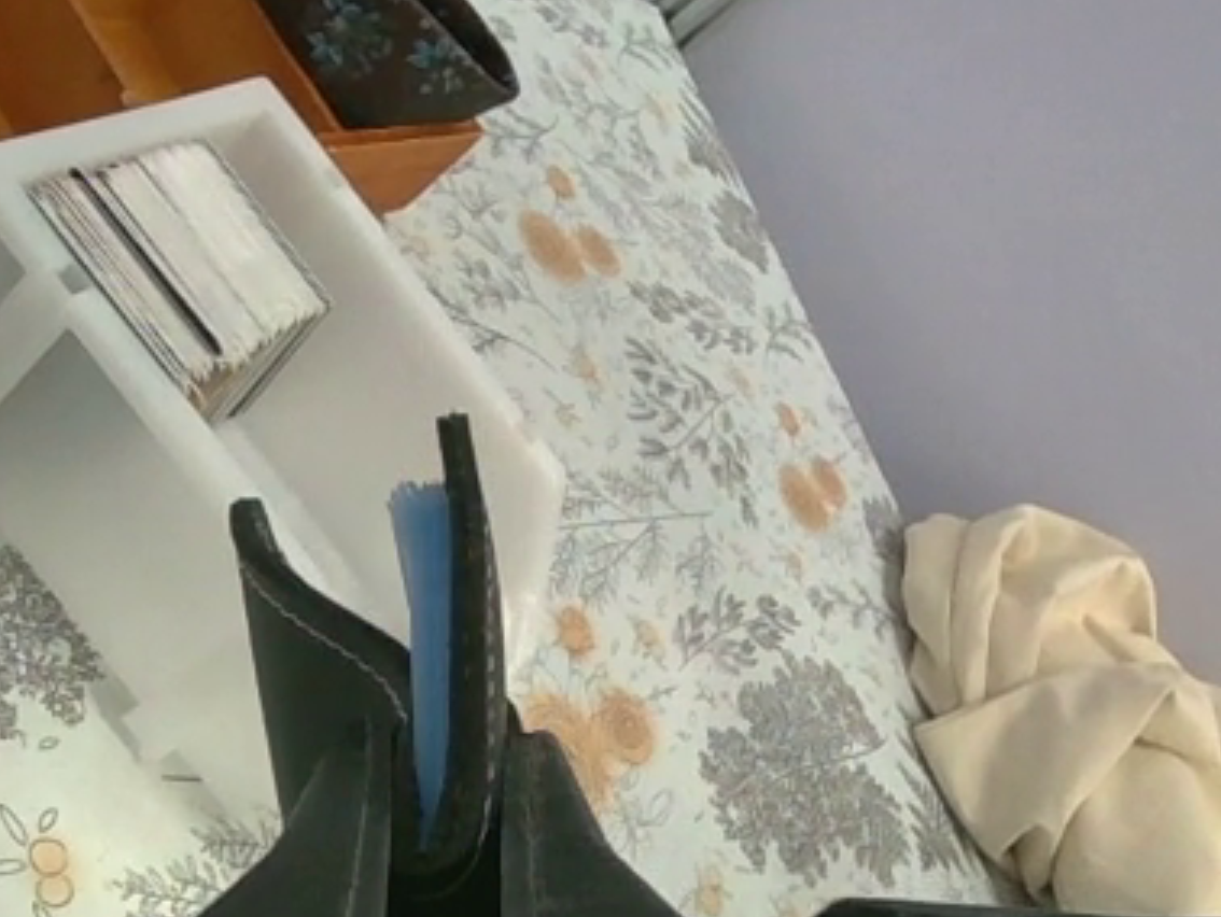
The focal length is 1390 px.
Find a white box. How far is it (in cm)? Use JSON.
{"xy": [20, 389], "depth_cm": 31.7}
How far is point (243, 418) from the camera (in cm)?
42.7
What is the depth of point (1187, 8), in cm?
73.8
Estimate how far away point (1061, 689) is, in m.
0.651
